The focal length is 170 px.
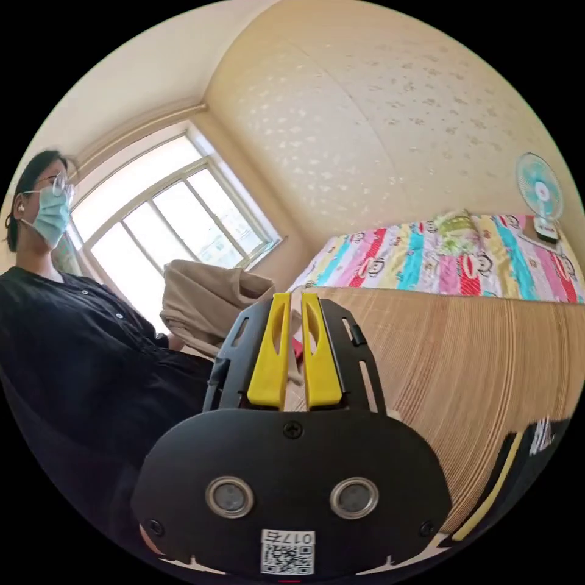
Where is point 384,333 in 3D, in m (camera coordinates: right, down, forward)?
(0.543, 0.202, 0.885)

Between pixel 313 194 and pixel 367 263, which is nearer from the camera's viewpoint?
pixel 367 263

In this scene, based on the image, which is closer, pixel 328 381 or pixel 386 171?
pixel 328 381

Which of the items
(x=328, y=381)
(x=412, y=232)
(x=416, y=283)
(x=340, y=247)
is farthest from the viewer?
(x=340, y=247)

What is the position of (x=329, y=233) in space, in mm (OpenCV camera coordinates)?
(601, -948, 2389)

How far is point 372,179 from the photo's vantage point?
4.723ft

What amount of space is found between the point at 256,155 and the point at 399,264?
243.9 cm

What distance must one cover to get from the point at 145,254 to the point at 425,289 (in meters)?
2.90

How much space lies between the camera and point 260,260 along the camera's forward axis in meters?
2.35

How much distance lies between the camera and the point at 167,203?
6.010 ft

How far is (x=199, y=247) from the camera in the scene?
2164mm

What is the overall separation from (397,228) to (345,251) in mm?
651

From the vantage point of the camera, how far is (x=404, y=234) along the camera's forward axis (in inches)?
56.18

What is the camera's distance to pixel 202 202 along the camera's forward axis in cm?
209.5

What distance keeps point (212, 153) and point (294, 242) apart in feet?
6.37

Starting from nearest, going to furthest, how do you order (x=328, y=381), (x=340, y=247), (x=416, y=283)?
1. (x=328, y=381)
2. (x=416, y=283)
3. (x=340, y=247)

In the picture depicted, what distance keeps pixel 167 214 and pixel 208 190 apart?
0.74 metres

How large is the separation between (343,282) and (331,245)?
92.6 cm

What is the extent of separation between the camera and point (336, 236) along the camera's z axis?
234.8 centimetres

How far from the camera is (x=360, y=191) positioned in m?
1.63

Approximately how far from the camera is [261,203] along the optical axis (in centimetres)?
234.6

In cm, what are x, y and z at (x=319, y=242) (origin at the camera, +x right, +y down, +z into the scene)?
(48.3, -89.3, 267.0)

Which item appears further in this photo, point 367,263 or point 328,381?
point 367,263
